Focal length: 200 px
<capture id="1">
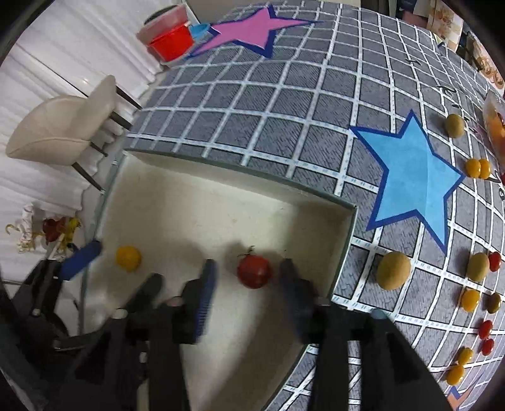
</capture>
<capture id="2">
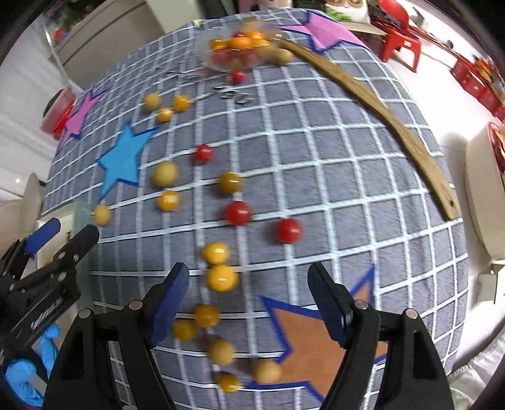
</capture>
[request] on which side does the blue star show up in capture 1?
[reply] right
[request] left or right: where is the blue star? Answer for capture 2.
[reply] left
